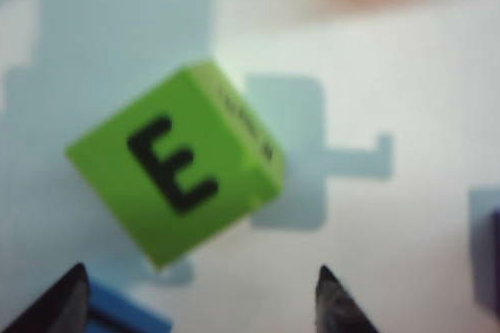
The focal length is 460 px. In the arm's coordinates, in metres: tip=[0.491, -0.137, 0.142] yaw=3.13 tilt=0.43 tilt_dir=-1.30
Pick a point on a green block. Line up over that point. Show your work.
Green block: pixel (186, 161)
Where the gripper would land: (233, 210)
Gap right in the image ≈ -0.014 m
Gap up in the image ≈ 0.015 m
Image right, in the arm's axes = (cos(yaw), sin(yaw)) = (cos(3.13), sin(3.13)) = (-1.000, 0.012)
Image up, in the arm's axes = (-sin(yaw), cos(yaw)) = (-0.012, -1.000)
Move = gap right × image right + gap up × image up = -0.014 × (-1.000, 0.012) + 0.015 × (-0.012, -1.000) = (0.014, -0.015) m
New position = tip + move = (0.491, -0.137) + (0.014, -0.015) = (0.505, -0.152) m
Distance to move = √(0.014² + (-0.015)²) = 0.021 m
Lined up already (within 0.02 m)? 0.021 ≥ 0.02, so no
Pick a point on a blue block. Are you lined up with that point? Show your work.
Blue block: pixel (117, 319)
Where the gripper would land: (233, 210)
Gap right in the image ≈ -0.051 m
Gap up in the image ≈ -0.061 m
Image right, in the arm's axes = (cos(yaw), sin(yaw)) = (cos(3.13), sin(3.13)) = (-1.000, 0.012)
Image up, in the arm's axes = (-sin(yaw), cos(yaw)) = (-0.012, -1.000)
Move = gap right × image right + gap up × image up = -0.051 × (-1.000, 0.012) + (-0.061) × (-0.012, -1.000) = (0.052, 0.060) m
New position = tip + move = (0.491, -0.137) + (0.052, 0.060) = (0.543, -0.077) m
Distance to move = √(0.052² + 0.060²) = 0.079 m
Lined up (within 0.02 m)? 0.079 ≥ 0.02, so no
